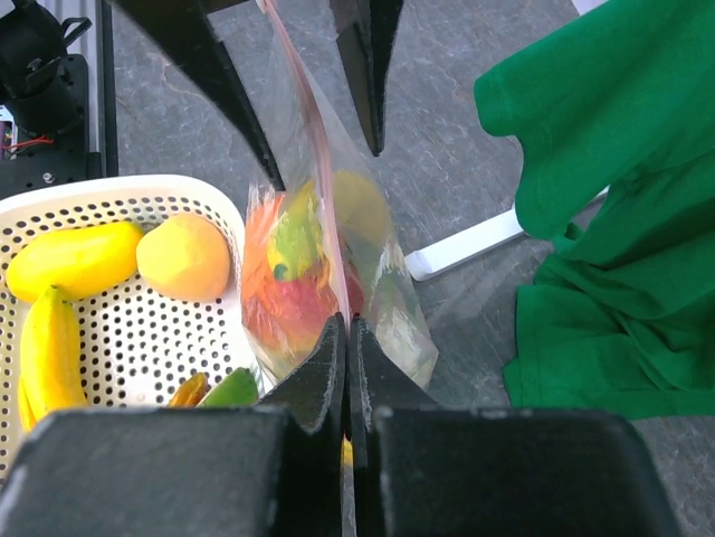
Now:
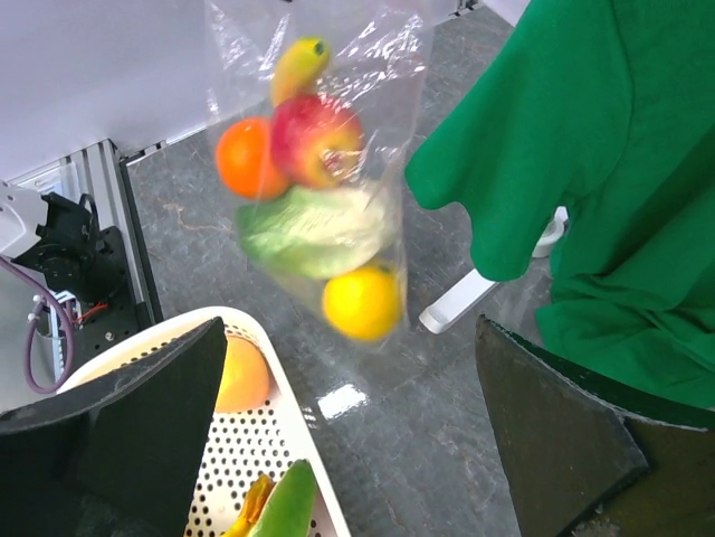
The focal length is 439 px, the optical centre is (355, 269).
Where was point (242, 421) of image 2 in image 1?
[186, 312]
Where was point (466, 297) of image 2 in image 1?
[455, 253]
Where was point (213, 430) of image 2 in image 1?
[150, 313]
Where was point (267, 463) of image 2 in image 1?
[203, 363]
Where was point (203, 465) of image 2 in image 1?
[130, 347]
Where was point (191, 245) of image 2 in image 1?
[170, 108]
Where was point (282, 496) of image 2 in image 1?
[220, 398]
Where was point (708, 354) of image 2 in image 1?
[665, 370]
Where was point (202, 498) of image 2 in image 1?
[121, 381]
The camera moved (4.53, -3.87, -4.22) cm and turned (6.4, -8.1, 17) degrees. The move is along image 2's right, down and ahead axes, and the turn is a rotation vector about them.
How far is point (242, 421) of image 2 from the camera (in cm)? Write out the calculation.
Match in image 1: (186, 312)
Lens distortion: small
Corrected for the turn = (186, 312) rotated by (-6.4, 8.1, -17) degrees = (277, 397)
Parallax in x = 277 - 242 = 35 px
Pixels from centre = 277 - 355 = -78 px
Depth = (focal length · move right - pixels from centre · move ahead) / parallax = (439 · 4.53 - (-78) · (-4.22)) / 35 = (1988.67 - 329.16) / 35 = 1659.51 / 35 = 47.4 cm
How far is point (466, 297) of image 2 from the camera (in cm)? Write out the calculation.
Match in image 1: (455, 253)
Lens distortion: small
Corrected for the turn = (455, 253) rotated by (-6.4, 8.1, -17) degrees = (520, 263)
Parallax in x = 520 - 466 = 54 px
Pixels from centre = 520 - 355 = 165 px
Depth = (focal length · move right - pixels from centre · move ahead) / parallax = (439 · 4.53 - 165 · (-4.22)) / 54 = (1988.67 - (-696.3)) / 54 = 2684.97 / 54 = 49.7 cm
